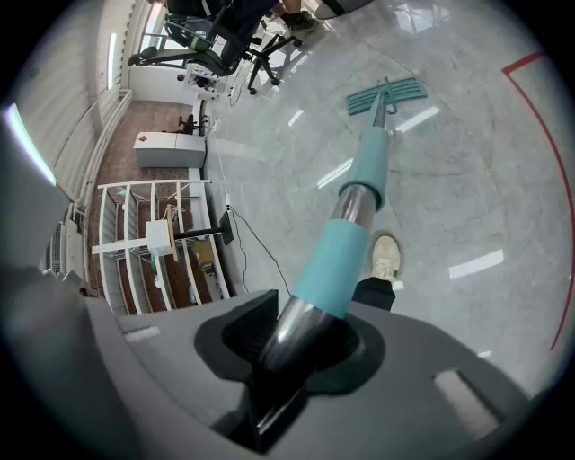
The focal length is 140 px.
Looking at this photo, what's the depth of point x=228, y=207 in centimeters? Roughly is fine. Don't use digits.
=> One hundred fifty centimetres
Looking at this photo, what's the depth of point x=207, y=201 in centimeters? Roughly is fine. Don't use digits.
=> Two hundred forty-four centimetres
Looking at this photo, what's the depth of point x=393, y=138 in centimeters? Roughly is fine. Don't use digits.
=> Thirty-six centimetres
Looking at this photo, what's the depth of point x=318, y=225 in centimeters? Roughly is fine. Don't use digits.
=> Sixty-six centimetres
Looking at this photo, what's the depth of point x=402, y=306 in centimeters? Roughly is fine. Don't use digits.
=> Forty-one centimetres
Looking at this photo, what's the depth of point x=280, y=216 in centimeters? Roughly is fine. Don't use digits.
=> Eighty-six centimetres
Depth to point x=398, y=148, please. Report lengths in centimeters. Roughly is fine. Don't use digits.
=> Thirty-six centimetres
